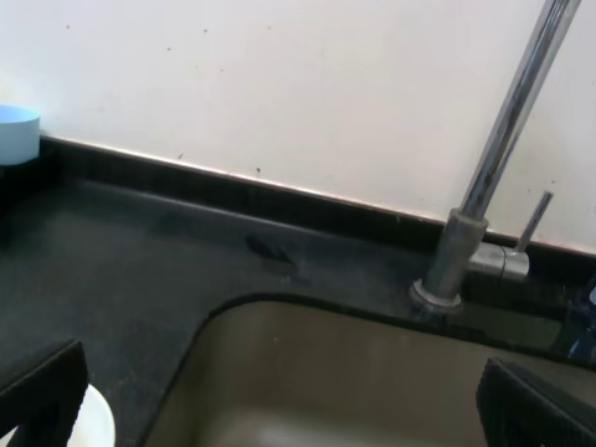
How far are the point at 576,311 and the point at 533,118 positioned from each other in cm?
22.2

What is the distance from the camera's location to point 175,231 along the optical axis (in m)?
0.44

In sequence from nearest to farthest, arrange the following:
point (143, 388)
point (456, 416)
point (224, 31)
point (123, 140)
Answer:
point (143, 388) < point (456, 416) < point (224, 31) < point (123, 140)

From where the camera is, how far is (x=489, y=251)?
15.76 inches

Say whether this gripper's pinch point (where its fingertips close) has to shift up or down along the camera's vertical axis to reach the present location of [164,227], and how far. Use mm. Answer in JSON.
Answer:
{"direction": "up", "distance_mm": 31}

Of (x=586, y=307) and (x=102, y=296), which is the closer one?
(x=102, y=296)

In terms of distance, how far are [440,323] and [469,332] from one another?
0.03 meters

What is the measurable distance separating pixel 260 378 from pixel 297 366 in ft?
0.11

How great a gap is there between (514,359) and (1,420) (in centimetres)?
41.8

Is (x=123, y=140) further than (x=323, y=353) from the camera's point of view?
Yes

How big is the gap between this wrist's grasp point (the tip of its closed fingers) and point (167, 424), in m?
0.20

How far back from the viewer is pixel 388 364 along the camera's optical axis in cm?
35.0

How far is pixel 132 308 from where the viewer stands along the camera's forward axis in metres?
0.33

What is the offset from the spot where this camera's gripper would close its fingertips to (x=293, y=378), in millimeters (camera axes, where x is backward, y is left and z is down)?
(-217, 0, 84)

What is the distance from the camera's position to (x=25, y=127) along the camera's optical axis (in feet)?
1.42

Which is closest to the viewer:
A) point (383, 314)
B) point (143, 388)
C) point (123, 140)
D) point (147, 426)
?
point (147, 426)

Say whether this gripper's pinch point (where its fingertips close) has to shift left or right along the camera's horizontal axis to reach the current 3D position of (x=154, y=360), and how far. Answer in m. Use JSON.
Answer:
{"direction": "left", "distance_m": 0.098}

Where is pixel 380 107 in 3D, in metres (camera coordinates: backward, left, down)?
(-0.473, -0.094, -0.134)

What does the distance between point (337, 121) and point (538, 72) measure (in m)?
0.21

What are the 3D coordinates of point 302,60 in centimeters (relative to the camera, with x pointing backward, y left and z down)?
(-46.0, -0.4, -18.4)

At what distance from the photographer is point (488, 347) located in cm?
38.6

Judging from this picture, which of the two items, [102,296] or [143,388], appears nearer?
[143,388]

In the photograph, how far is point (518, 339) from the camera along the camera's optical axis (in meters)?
0.39

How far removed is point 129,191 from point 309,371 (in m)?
0.33

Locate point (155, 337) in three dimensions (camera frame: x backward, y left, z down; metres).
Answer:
(-0.303, 0.108, 0.086)

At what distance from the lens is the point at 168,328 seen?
1.026 ft

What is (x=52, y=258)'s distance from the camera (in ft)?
1.19
